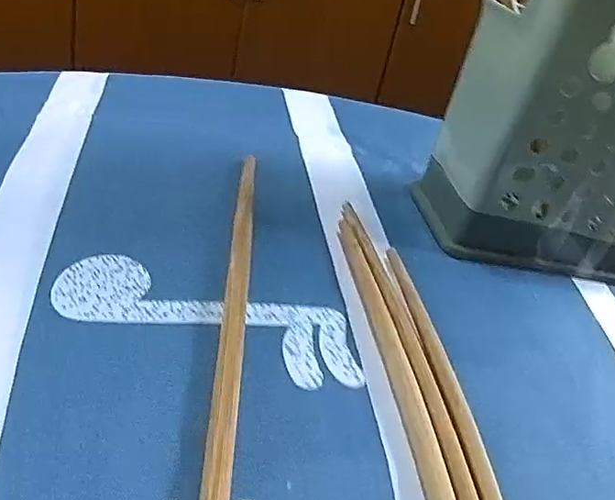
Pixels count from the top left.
<question>Distance from the point at x=137, y=325 to the point at x=254, y=483? I need it in inches.</question>
<answer>2.5 in</answer>
<question>Let me know the depth of the point at x=240, y=381. I need it in inches.</question>
<answer>6.2 in</answer>
<question>distance camera the point at x=137, y=325
I need it in inches.</question>
<answer>6.5 in</answer>
<question>What depth would a depth sensor at the camera report for the point at x=486, y=189? I need it in inches.</question>
<answer>8.9 in</answer>
<question>how far away is the point at x=253, y=34 from the point at x=240, y=381
I need it in inches.</question>
<answer>49.9 in</answer>
<question>Report the depth value at the point at x=143, y=144. I need it in inches.</question>
<answer>10.0 in</answer>
